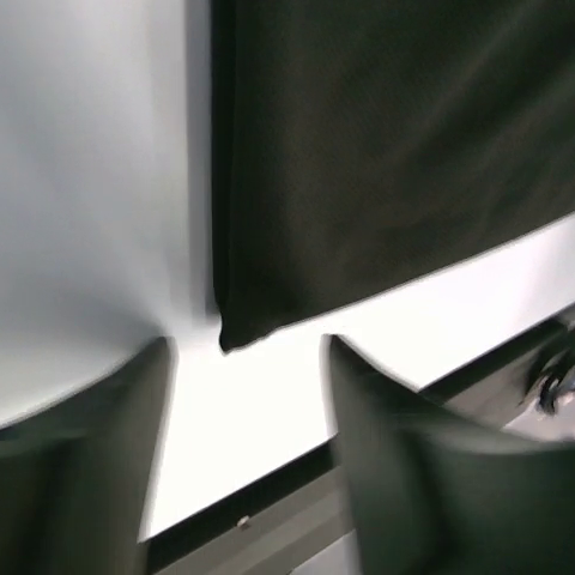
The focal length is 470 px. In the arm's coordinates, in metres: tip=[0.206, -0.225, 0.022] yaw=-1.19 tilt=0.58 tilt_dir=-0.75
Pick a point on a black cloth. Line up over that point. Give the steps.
Black cloth: at (397, 137)
Spot straight below the gripper: (227, 324)
Error right in the picture ≈ 0.056 m
Error up in the picture ≈ 0.055 m
Picture right, in the arm's axes = (cos(yaw), sin(yaw)) = (cos(-1.19), sin(-1.19)) = (0.372, -0.928)
Picture up, in the arm's axes = (-sin(yaw), cos(yaw)) = (0.928, 0.372)
Move = error right × picture right + error up × picture up = 0.056 × (0.372, -0.928) + 0.055 × (0.928, 0.372) = (0.072, -0.032) m
Goal = tip + move = (0.206, -0.225) + (0.072, -0.032) = (0.278, -0.257) m
Distance to move = √(0.072² + (-0.032)²) = 0.079 m
Lined up before moving (within 0.02 m)? 0.079 ≥ 0.02, so no
